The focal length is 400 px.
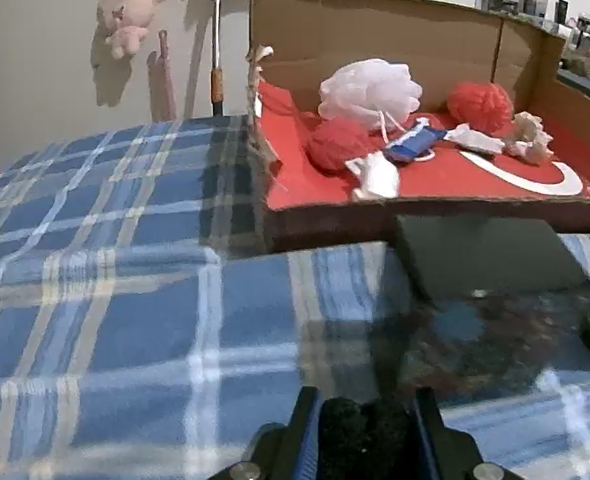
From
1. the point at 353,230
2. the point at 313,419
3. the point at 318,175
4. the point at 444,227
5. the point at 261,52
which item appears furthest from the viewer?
the point at 261,52

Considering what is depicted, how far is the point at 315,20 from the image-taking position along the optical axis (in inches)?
14.50

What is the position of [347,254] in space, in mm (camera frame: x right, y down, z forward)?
(27, 7, 203)

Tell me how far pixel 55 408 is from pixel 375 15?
42.7 cm

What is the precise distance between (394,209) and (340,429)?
0.123 metres

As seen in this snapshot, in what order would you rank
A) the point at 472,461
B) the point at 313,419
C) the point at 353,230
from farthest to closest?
1. the point at 353,230
2. the point at 313,419
3. the point at 472,461

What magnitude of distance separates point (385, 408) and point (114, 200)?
0.857ft

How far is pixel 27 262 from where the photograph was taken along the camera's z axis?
0.697ft

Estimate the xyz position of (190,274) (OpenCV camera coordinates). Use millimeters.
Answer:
(-56, 17, 207)

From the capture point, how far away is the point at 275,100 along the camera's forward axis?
360 millimetres

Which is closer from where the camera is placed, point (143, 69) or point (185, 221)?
point (185, 221)

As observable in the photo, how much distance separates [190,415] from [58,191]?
27.8cm

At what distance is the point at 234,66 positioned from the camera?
116.4cm

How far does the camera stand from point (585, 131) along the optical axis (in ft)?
1.123

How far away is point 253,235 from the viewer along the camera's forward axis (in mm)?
237

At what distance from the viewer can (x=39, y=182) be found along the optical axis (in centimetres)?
34.0

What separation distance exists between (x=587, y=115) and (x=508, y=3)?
108.0 centimetres

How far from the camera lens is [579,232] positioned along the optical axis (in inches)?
8.90

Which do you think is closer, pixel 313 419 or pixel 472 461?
pixel 472 461

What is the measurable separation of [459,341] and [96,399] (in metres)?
0.147

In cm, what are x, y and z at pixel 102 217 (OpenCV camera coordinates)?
(-14.3, -2.1, 26.8)

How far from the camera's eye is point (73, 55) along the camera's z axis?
1.065 metres

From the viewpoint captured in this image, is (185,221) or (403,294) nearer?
(403,294)
